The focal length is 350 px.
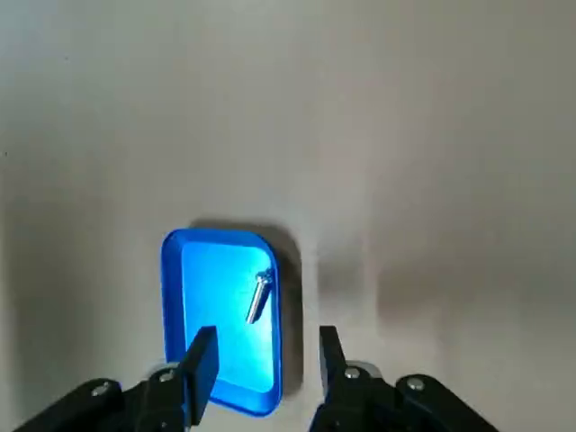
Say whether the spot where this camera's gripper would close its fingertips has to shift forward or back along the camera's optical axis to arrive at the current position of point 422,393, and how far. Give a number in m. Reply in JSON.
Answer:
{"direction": "back", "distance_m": 0.061}

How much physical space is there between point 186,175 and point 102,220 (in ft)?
0.325

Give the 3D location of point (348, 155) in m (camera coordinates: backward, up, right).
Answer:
(-0.176, 0.031, 0.030)

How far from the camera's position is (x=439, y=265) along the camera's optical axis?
0.523 ft

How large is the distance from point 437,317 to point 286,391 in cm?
10.1

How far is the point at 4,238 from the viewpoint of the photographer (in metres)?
0.358

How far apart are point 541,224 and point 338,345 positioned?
0.314ft

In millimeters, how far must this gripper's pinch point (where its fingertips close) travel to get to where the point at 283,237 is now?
61

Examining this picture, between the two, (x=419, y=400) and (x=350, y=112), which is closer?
(x=419, y=400)

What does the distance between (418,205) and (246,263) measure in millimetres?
103

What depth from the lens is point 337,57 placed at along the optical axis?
0.572 ft

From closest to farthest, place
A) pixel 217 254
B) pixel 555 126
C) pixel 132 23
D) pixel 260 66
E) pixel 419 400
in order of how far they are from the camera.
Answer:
pixel 419 400 < pixel 555 126 < pixel 260 66 < pixel 217 254 < pixel 132 23

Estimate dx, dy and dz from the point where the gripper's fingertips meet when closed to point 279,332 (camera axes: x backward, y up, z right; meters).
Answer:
(-0.038, -0.009, 0.003)

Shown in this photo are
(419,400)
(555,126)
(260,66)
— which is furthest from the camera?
(260,66)

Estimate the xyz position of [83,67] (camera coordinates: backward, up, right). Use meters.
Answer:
(-0.273, 0.119, -0.163)

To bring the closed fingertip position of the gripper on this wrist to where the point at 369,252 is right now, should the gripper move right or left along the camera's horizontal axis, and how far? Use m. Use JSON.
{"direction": "right", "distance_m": 0.049}

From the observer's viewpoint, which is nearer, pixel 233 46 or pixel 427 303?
pixel 427 303

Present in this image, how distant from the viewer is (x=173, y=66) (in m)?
0.228

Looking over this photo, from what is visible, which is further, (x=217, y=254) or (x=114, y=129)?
(x=114, y=129)

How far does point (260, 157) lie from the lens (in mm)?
201

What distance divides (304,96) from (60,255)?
26.5 centimetres

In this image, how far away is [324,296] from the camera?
0.189 meters

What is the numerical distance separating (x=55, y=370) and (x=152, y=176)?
231mm

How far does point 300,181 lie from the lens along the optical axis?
19.0cm

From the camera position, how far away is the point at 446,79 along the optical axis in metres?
0.152

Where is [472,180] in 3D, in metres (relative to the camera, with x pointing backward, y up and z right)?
(-0.150, 0.016, 0.080)

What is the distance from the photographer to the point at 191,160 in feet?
0.744
